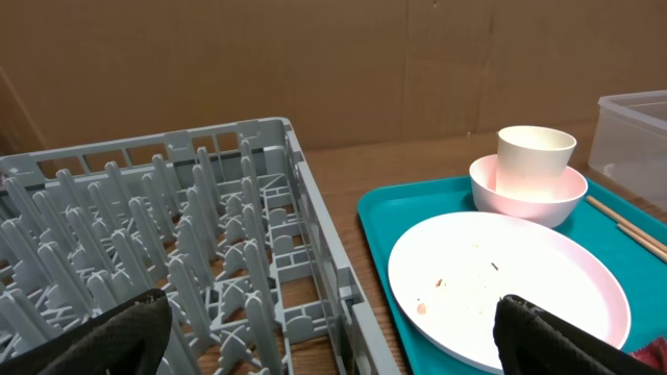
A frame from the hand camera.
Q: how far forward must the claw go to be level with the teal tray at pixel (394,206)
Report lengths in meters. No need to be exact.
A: 0.31 m.
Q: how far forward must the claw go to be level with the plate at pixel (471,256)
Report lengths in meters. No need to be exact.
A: 0.20 m.
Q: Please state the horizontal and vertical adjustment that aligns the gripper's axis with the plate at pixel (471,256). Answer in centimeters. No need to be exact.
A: 14 cm to the right / 14 cm down.
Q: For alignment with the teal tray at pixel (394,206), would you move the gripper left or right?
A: Right.
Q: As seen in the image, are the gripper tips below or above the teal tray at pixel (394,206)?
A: Below.
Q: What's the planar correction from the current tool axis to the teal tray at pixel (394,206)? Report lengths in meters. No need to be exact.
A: 0.08 m to the right / 0.14 m down.
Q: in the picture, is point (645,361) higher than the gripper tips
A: No.
